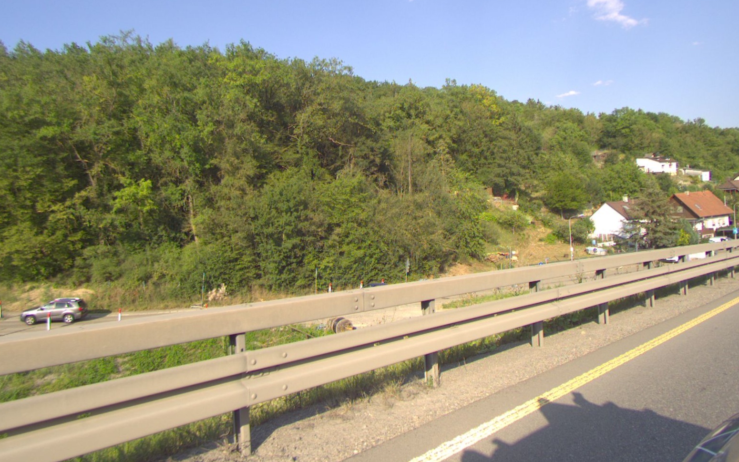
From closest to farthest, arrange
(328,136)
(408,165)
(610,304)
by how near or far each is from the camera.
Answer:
1. (610,304)
2. (328,136)
3. (408,165)

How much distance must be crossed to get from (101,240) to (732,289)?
50915 millimetres

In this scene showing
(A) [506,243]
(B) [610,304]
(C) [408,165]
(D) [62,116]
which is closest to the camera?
(B) [610,304]

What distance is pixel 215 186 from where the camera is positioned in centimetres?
4472

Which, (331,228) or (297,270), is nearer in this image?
(297,270)

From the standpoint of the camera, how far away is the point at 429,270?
54836 millimetres

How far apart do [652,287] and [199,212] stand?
43.4 m

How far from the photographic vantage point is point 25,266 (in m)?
43.4

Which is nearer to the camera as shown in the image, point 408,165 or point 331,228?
point 331,228

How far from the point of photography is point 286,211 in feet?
145

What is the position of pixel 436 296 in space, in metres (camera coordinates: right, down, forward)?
(6.49, 6.18, 47.53)

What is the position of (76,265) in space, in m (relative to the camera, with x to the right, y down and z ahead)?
(-28.78, 3.35, 44.57)

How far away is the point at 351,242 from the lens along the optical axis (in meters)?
48.4

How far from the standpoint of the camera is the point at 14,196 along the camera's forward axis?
133ft

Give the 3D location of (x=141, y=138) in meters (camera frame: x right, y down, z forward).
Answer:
(-24.82, -9.69, 49.38)

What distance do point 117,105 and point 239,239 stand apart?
21.6 m

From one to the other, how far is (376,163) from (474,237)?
1846cm

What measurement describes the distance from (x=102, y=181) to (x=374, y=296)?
32295 millimetres

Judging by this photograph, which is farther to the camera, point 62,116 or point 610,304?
point 62,116

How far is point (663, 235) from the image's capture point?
7283 centimetres

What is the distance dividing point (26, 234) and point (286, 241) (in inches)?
892

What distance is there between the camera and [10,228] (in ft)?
129

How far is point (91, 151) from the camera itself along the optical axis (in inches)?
1956
